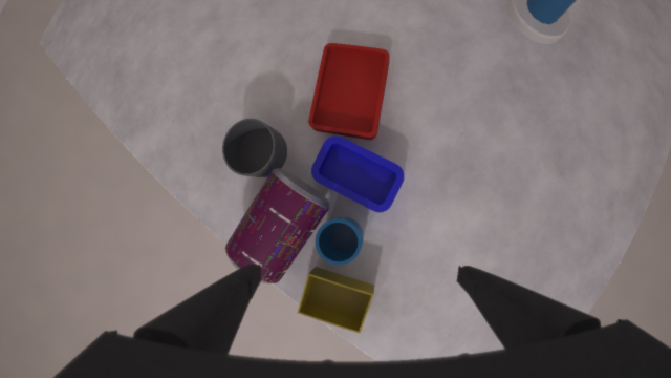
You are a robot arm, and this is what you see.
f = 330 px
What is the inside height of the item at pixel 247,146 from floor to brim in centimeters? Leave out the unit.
4.1

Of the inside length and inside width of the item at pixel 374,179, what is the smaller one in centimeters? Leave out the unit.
4.0

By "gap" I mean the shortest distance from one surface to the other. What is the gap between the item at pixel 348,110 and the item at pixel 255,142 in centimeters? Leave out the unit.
3.7

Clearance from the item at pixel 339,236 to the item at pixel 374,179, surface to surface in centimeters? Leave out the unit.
1.9

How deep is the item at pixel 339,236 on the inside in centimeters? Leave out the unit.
5.0

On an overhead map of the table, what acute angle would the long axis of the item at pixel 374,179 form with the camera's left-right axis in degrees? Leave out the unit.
27

